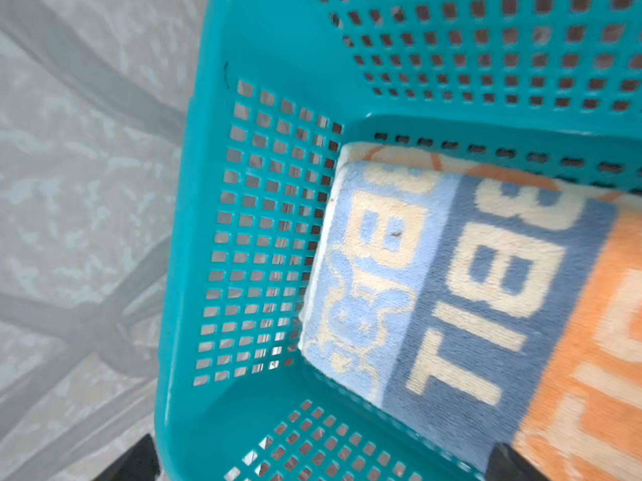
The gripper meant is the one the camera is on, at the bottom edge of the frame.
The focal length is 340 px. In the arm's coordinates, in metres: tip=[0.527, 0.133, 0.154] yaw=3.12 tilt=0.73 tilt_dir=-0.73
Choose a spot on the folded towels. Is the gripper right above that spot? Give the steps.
Folded towels: at (493, 283)
Where the gripper would land: (427, 370)
Gap right in the image ≈ 0.031 m
Gap up in the image ≈ 0.045 m
Image right, in the arm's axes = (cos(yaw), sin(yaw)) = (cos(3.12), sin(3.12)) = (-1.000, 0.022)
Image up, in the arm's axes = (-sin(yaw), cos(yaw)) = (-0.022, -1.000)
Move = gap right × image right + gap up × image up = 0.031 × (-1.000, 0.022) + 0.045 × (-0.022, -1.000) = (-0.032, -0.044) m
Goal = tip + move = (0.527, 0.133) + (-0.032, -0.044) = (0.495, 0.089) m
Distance to move = √((-0.032)² + (-0.044)²) = 0.054 m
Lined up (within 0.02 m)? 0.054 ≥ 0.02, so no
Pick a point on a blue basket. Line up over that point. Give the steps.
Blue basket: at (257, 47)
Where the gripper would land: (427, 370)
Gap right in the image ≈ -0.067 m
Gap up in the image ≈ 0.154 m
Image right, in the arm's axes = (cos(yaw), sin(yaw)) = (cos(3.12), sin(3.12)) = (-1.000, 0.022)
Image up, in the arm's axes = (-sin(yaw), cos(yaw)) = (-0.022, -1.000)
Move = gap right × image right + gap up × image up = -0.067 × (-1.000, 0.022) + 0.154 × (-0.022, -1.000) = (0.064, -0.155) m
Goal = tip + move = (0.527, 0.133) + (0.064, -0.155) = (0.591, -0.022) m
Distance to move = √(0.064² + (-0.155)²) = 0.168 m
Already lined up (within 0.02 m)? 0.168 ≥ 0.02, so no
